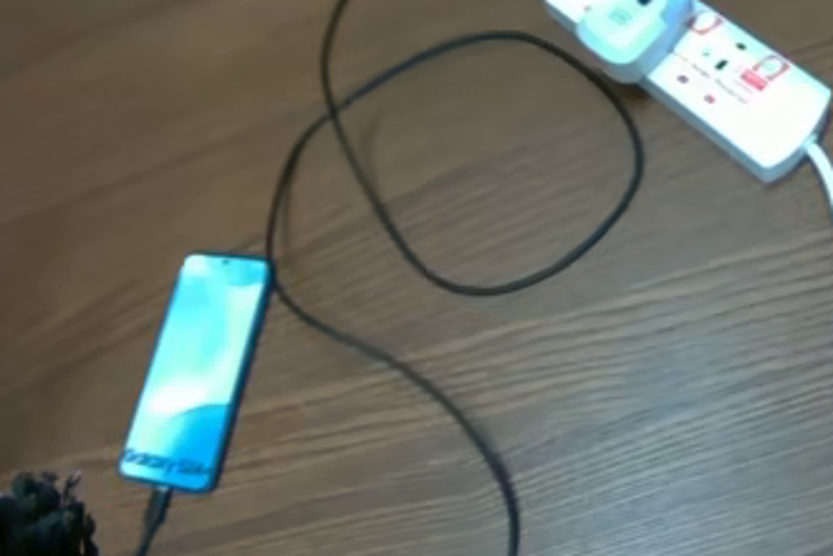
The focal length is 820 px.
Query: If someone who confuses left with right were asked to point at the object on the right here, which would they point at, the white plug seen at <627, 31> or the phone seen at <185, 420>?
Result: The phone.
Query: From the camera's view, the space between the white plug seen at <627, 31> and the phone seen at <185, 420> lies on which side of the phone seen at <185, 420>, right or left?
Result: Right.
